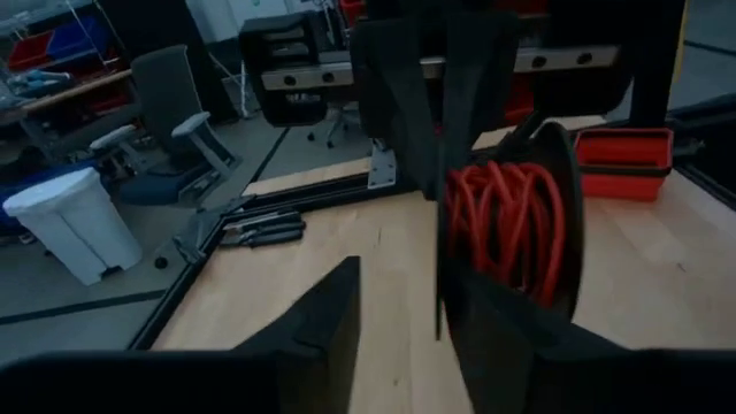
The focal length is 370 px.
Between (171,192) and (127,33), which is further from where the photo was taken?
(127,33)

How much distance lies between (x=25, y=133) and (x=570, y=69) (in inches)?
150.94

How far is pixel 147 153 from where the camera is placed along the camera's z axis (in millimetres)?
2269

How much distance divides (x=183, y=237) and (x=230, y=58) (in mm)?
4706

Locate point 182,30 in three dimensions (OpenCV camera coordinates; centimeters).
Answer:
(-203.1, -194.1, 397.9)

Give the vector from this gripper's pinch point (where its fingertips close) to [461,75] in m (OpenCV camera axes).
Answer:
(0.026, -0.073, 0.038)

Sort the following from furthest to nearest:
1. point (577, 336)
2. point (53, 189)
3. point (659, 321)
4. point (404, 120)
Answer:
point (53, 189) → point (659, 321) → point (404, 120) → point (577, 336)

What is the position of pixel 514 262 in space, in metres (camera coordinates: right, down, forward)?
(0.038, 0.014, 0.098)

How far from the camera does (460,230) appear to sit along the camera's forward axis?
10.5 centimetres

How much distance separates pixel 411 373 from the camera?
1.163 ft

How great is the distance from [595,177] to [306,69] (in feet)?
1.46

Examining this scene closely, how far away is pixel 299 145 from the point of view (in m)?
3.34

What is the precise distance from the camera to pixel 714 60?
2601mm

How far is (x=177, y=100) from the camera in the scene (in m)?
1.93

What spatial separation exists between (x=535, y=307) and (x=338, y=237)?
0.52 metres

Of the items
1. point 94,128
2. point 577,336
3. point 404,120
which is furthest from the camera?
point 94,128

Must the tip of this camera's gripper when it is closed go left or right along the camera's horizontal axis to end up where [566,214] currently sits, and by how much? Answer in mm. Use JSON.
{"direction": "right", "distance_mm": 42}

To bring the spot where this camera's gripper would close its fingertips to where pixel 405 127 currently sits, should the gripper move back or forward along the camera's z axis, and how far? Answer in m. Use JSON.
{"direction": "forward", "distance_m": 0.032}

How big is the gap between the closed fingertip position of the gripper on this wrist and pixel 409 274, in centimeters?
36.9

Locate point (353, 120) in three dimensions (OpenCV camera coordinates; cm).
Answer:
(-14.9, -80.3, 332.2)

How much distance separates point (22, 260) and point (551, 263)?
3.81m

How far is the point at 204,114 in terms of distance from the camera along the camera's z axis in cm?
184.4

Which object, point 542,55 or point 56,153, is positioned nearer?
point 542,55

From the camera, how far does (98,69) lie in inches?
148.98

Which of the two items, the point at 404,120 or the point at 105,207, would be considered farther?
the point at 105,207

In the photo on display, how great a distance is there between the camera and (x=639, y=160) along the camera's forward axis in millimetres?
511

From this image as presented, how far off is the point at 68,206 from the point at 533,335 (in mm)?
2539
